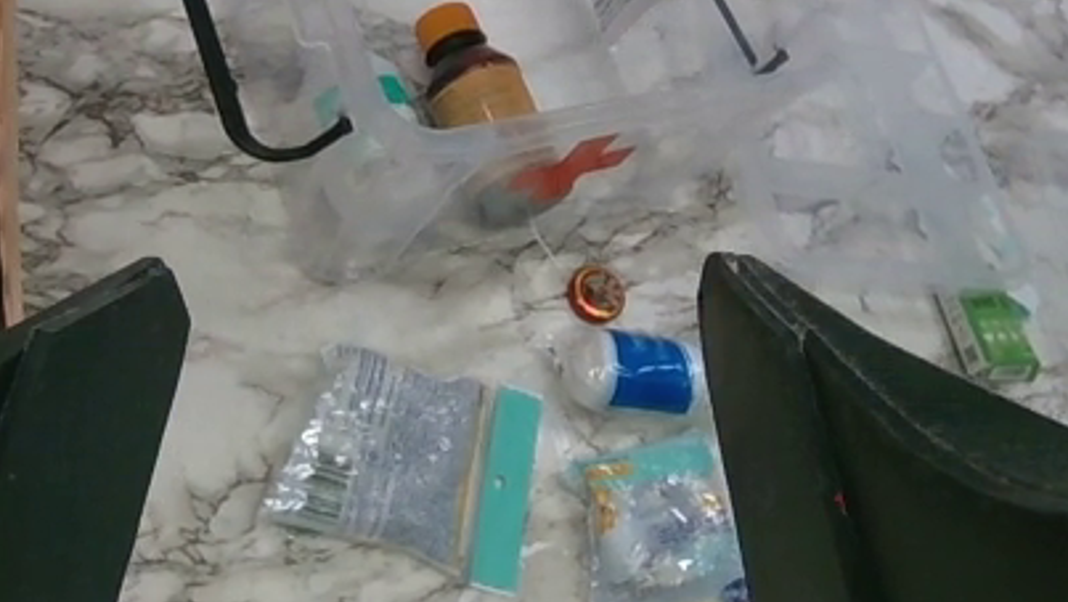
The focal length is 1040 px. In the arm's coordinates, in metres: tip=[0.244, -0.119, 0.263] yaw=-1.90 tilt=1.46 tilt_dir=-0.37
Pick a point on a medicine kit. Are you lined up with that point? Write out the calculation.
Medicine kit: at (404, 194)
Spot straight below the gripper: (198, 590)
Offset right in the image ≈ 0.043 m
Offset up in the image ≈ 0.117 m
Image right, in the arm's axes = (cos(yaw), sin(yaw)) = (cos(-1.90), sin(-1.90)) = (-0.323, -0.946)
Image up, in the arm's axes = (-sin(yaw), cos(yaw)) = (0.946, -0.323)
Move = offset right · image right + offset up · image up = 0.043 · (-0.323, -0.946) + 0.117 · (0.946, -0.323) = (0.097, -0.078) m
Target = tip + move = (0.244, -0.119) + (0.097, -0.078) = (0.341, -0.197) m
Length of the move = √(0.097² + (-0.078)²) = 0.124 m
Lined up (within 0.02 m)? 0.124 ≥ 0.02, so no
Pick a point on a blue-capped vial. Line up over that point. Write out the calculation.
Blue-capped vial: at (637, 369)
Spot straight below the gripper: (198, 590)
Offset right in the image ≈ 0.157 m
Offset up in the image ≈ 0.086 m
Image right, in the arm's axes = (cos(yaw), sin(yaw)) = (cos(-1.90), sin(-1.90)) = (-0.323, -0.946)
Image up, in the arm's axes = (-sin(yaw), cos(yaw)) = (0.946, -0.323)
Move = offset right · image right + offset up · image up = 0.157 · (-0.323, -0.946) + 0.086 · (0.946, -0.323) = (0.031, -0.176) m
Target = tip + move = (0.244, -0.119) + (0.031, -0.176) = (0.275, -0.295) m
Length of the move = √(0.031² + (-0.176)²) = 0.179 m
Lined up before moving (within 0.02 m)? 0.179 ≥ 0.02, so no
